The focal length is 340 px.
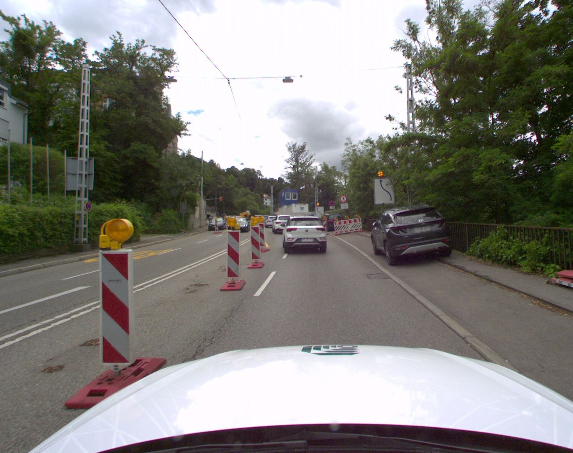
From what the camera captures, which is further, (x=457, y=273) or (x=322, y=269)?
(x=322, y=269)

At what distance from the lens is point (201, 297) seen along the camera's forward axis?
6863 mm

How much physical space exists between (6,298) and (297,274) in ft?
20.1

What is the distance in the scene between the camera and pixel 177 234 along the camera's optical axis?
33.1 m

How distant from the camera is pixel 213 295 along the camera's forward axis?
7.21 m

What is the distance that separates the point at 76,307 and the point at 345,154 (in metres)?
28.1

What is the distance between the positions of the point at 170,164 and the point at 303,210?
22318mm

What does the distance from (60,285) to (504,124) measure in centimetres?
1298

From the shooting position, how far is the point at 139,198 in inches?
1518

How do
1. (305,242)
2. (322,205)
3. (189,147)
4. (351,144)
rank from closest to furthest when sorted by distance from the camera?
(305,242), (351,144), (189,147), (322,205)

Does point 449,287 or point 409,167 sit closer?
point 449,287

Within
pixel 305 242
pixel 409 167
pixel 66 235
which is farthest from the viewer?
pixel 66 235

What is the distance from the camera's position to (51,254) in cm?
1643

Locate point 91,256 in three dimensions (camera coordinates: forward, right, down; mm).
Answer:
(16569, -8546, 1295)

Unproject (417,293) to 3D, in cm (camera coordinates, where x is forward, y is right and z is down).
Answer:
(634, 252, 126)

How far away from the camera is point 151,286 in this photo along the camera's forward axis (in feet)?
27.0

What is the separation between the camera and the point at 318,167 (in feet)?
177

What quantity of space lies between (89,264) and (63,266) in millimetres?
953

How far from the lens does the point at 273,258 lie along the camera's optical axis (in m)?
12.7

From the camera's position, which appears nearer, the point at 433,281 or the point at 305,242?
the point at 433,281

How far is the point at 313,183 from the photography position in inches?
2158

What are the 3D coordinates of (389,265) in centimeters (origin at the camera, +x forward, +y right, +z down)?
(989, 310, 113)

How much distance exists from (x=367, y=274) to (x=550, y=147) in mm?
5110
